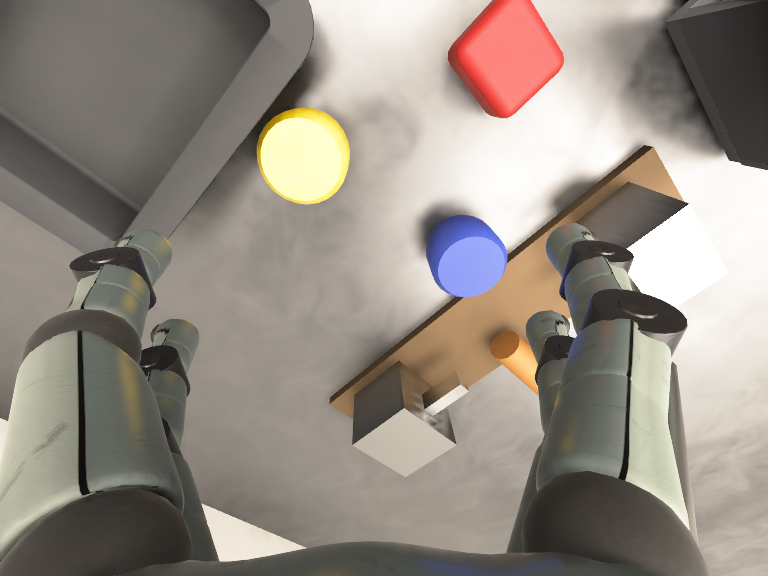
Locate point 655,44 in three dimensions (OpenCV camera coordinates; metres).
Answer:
(0.182, -0.163, 0.239)

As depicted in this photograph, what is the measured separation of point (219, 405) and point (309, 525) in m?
0.253

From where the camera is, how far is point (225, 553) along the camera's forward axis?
643mm

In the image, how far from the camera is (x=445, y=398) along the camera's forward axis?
0.318 metres

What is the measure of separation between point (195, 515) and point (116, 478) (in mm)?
46

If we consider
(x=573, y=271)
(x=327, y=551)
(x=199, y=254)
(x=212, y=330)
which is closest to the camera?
(x=327, y=551)

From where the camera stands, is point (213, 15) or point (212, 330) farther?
point (212, 330)

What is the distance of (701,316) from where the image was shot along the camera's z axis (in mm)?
353

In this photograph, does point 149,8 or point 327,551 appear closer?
point 327,551

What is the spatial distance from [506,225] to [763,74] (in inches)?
6.37

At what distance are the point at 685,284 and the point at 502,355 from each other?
141 mm

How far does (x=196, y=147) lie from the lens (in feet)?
0.696

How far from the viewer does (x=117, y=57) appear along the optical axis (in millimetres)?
227

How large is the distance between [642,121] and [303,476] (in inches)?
19.70

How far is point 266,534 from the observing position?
71.8 cm

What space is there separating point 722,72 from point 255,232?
1.094 feet

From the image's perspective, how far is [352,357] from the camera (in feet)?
1.180

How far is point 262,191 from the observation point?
27.6 cm

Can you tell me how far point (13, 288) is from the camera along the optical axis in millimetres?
307

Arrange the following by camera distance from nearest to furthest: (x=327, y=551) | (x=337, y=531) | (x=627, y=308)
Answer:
(x=327, y=551) → (x=627, y=308) → (x=337, y=531)

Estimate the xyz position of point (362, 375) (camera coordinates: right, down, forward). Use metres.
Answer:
(-0.022, 0.089, 0.364)

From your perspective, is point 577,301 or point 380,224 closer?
point 577,301

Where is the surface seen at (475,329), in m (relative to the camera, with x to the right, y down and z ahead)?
(0.086, 0.039, 0.336)
